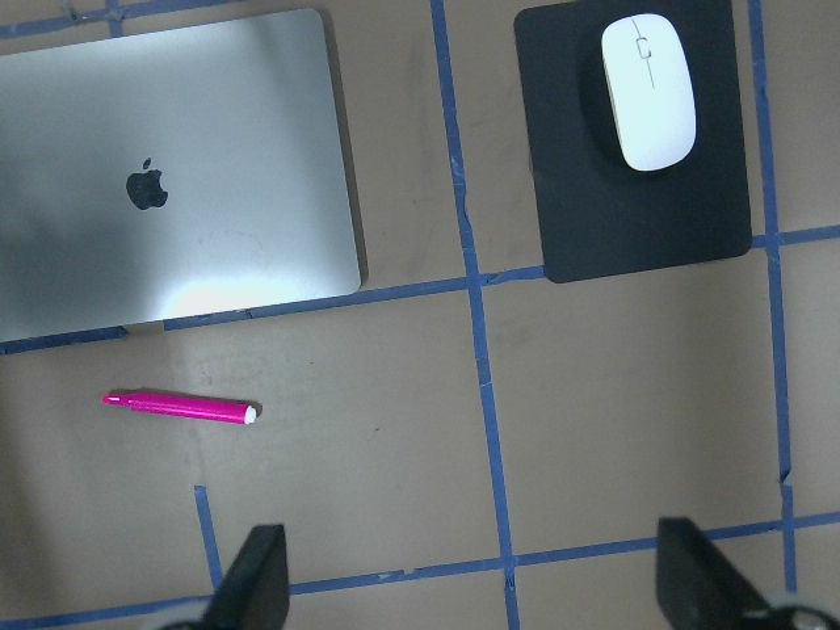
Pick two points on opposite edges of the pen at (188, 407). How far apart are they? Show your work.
True size: about 12.5 cm
Endpoints: (103, 397), (255, 415)
Size in the image = sqrt((255 - 103)^2 + (415 - 397)^2) = 153 px
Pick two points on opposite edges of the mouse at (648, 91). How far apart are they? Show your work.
True size: about 6.1 cm
Endpoints: (610, 99), (691, 83)
Size in the image = sqrt((691 - 610)^2 + (99 - 83)^2) = 83 px
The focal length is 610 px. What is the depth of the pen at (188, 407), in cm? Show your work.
Distance from the camera = focal length * true size / size in the image = 610 * 12.5 / 153 = 49.8 cm
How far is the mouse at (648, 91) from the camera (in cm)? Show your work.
Distance from the camera = focal length * true size / size in the image = 610 * 6.1 / 83 = 44.8 cm
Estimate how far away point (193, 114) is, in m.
0.464
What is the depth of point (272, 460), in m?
0.507
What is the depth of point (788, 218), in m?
0.480
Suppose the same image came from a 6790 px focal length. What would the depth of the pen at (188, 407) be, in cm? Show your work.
Distance from the camera = focal length * true size / size in the image = 6790 * 12.5 / 153 = 554.7 cm
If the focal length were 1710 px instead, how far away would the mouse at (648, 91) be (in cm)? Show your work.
Distance from the camera = focal length * true size / size in the image = 1710 * 6.1 / 83 = 125.7 cm
